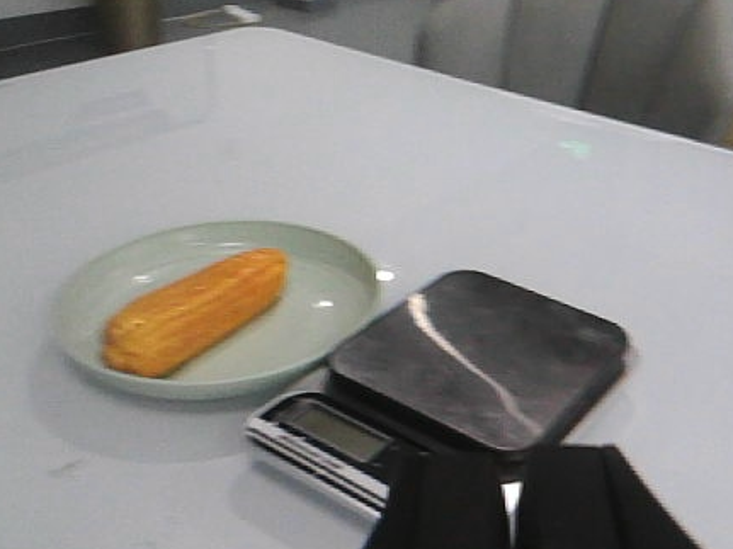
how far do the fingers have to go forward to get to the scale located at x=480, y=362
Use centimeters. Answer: 32.6 centimeters ahead.
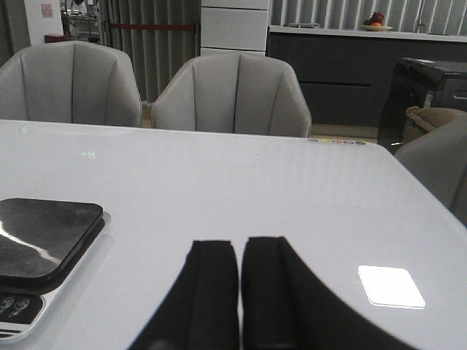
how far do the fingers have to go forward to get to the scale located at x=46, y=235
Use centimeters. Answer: 24.1 centimeters ahead.
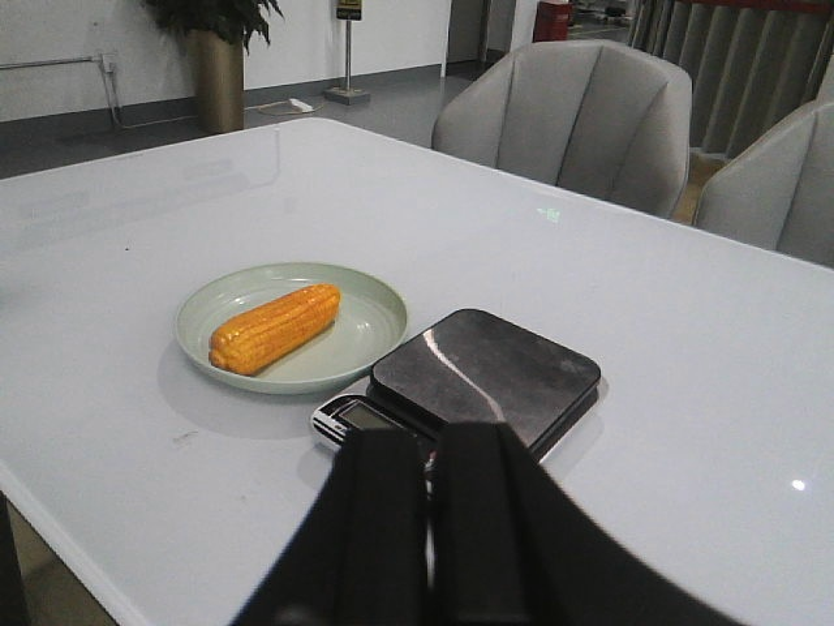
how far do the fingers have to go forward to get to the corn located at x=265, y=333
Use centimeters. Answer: 36.5 centimeters ahead.
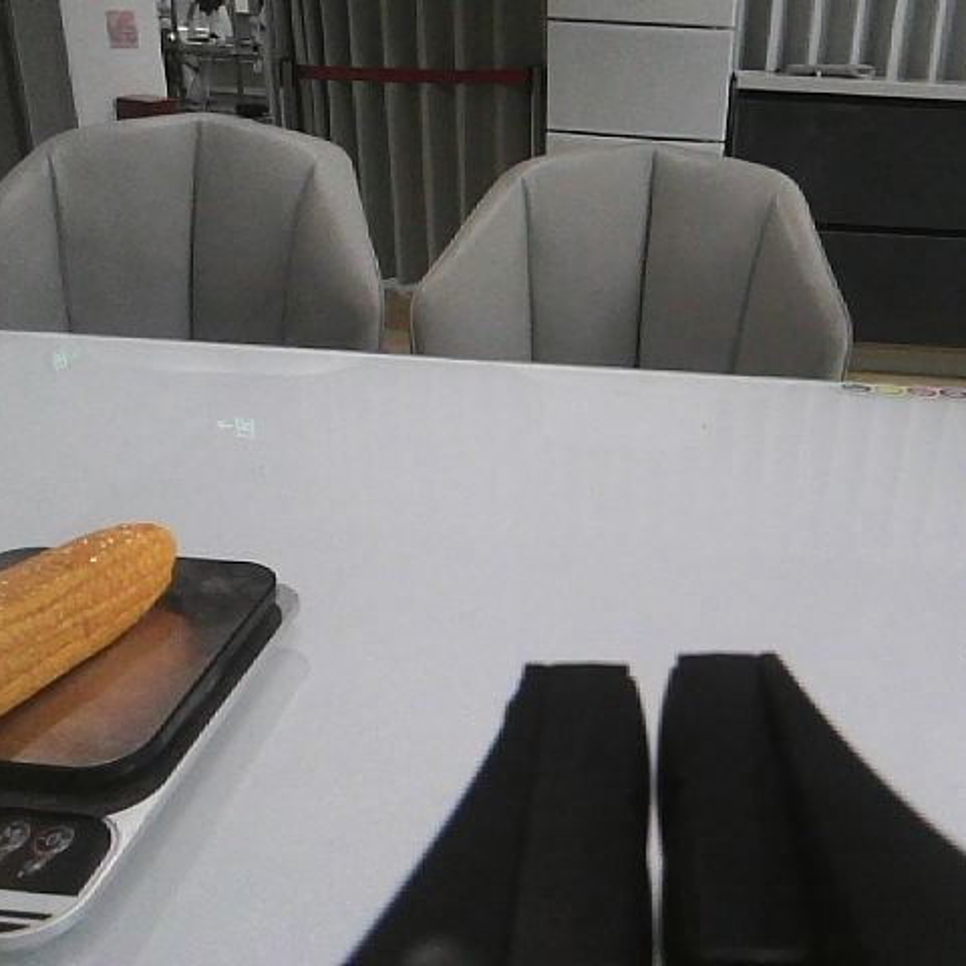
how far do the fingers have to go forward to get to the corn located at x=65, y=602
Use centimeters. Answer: 22.4 centimeters ahead.
